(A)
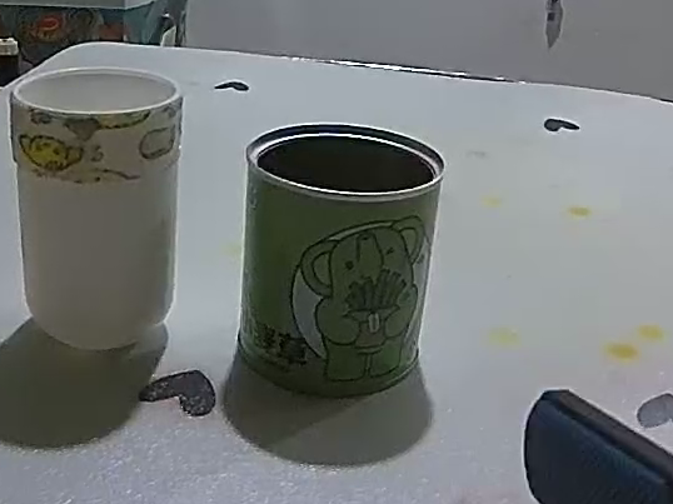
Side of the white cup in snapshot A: left.
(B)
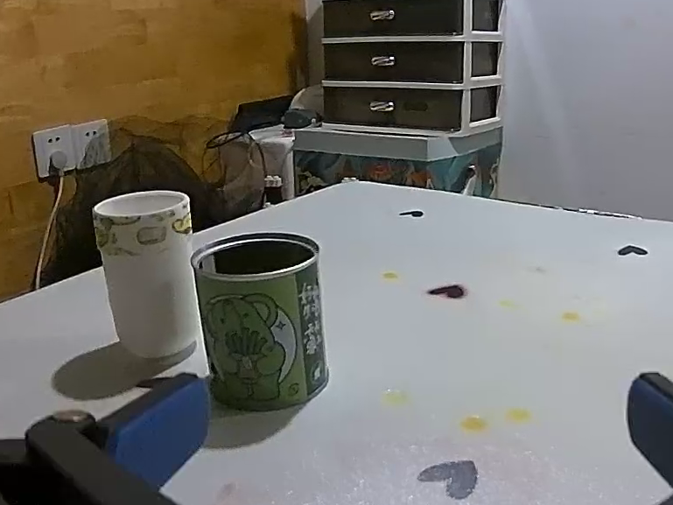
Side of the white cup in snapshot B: left.
